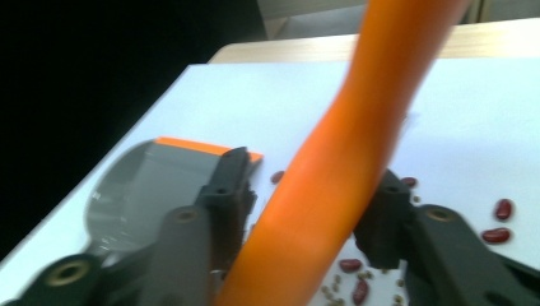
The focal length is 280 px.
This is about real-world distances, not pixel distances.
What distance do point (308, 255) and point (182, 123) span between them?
0.359 meters

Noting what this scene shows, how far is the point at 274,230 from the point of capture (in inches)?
3.08

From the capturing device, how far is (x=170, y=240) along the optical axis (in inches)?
2.49

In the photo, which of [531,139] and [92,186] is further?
[92,186]

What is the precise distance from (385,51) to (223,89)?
1.211 feet

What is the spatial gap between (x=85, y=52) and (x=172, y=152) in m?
0.497

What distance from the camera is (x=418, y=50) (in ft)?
0.225

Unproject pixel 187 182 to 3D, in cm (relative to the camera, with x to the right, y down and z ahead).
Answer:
(-9.1, 3.4, 31.0)

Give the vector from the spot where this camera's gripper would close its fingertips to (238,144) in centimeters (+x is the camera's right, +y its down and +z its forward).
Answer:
(-4.5, -1.5, 21.3)

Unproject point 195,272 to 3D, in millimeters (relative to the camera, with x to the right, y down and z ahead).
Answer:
(-14, 23, 54)

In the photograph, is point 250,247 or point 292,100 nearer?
point 250,247

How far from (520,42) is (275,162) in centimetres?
29.9

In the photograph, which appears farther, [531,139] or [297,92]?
[297,92]

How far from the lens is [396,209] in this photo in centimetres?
7.7

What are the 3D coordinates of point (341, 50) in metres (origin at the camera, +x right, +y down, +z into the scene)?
(0.106, -0.149, 0.405)

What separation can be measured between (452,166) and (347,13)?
1823mm

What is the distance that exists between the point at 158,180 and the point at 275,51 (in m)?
0.287

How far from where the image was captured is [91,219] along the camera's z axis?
0.278 meters

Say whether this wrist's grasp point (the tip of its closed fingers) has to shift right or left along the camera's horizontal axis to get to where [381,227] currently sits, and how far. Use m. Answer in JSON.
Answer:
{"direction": "right", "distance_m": 0.023}

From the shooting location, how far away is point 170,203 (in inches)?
11.80

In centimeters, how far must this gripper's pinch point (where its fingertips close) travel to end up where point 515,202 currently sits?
17.7

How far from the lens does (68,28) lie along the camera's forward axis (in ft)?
2.033

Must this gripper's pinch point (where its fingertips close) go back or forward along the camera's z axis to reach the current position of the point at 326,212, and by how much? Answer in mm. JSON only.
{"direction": "back", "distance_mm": 35}

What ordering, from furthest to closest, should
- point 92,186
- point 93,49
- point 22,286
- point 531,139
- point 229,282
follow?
point 93,49 → point 92,186 → point 22,286 → point 531,139 → point 229,282

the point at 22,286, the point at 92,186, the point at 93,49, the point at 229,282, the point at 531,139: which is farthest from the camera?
the point at 93,49

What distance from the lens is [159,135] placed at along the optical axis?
0.398 m

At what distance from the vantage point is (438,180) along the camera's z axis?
21.5 cm
